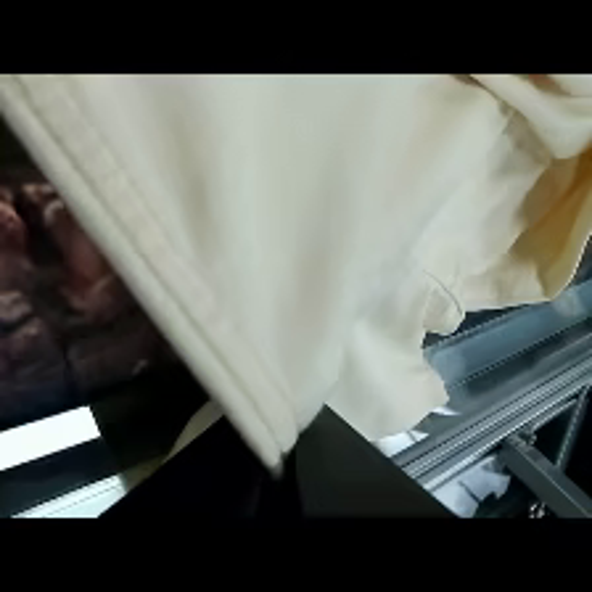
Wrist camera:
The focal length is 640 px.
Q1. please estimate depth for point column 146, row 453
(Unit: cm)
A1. 24.4 cm

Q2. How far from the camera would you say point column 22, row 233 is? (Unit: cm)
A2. 18.1 cm

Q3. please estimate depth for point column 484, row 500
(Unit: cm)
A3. 50.6 cm

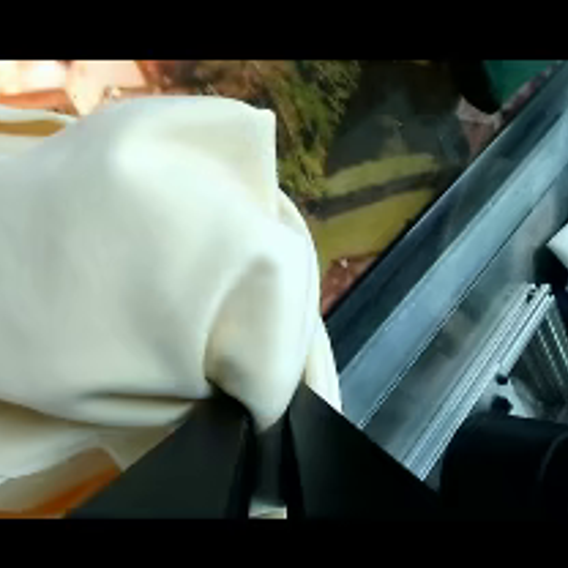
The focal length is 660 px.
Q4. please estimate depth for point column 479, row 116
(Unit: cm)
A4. 51.2 cm

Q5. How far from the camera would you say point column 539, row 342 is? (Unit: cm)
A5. 56.2 cm

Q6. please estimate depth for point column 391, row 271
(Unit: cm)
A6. 45.2 cm

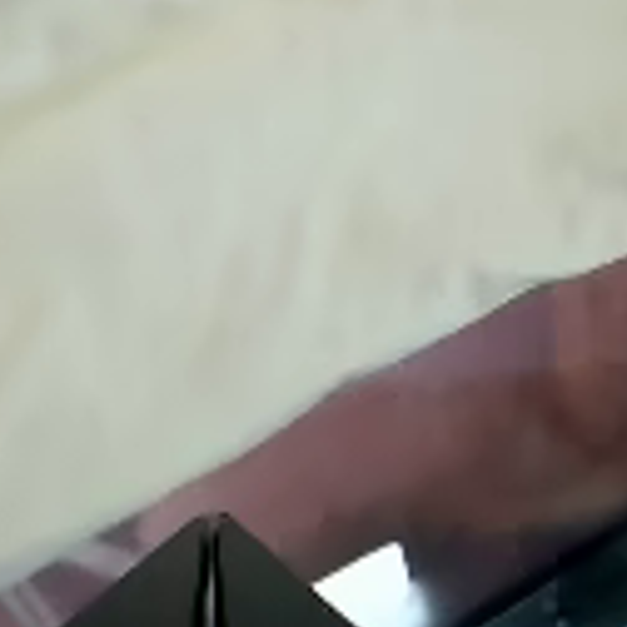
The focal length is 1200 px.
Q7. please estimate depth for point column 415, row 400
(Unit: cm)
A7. 38.2 cm

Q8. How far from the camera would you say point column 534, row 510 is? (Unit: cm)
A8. 42.4 cm

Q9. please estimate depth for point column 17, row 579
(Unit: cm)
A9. 31.9 cm

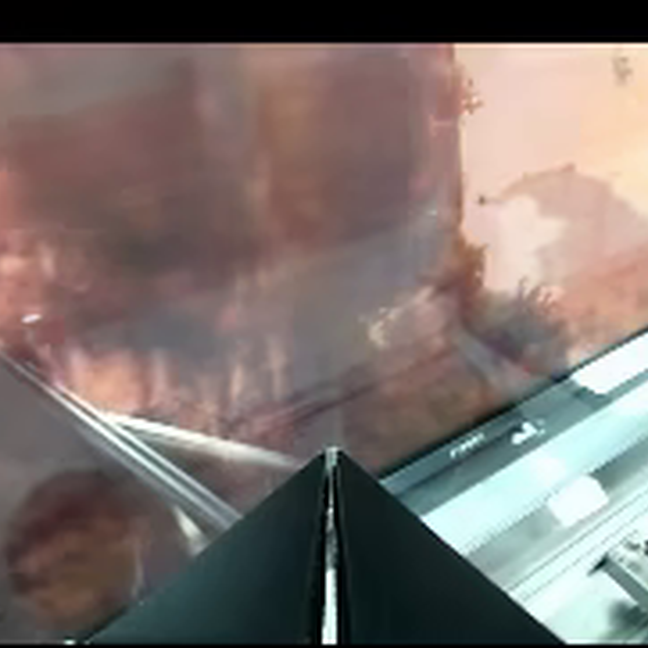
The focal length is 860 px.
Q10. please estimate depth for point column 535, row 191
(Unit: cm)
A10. 49.0 cm

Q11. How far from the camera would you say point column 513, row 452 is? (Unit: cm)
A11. 52.9 cm

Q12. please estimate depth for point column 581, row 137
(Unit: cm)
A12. 50.4 cm

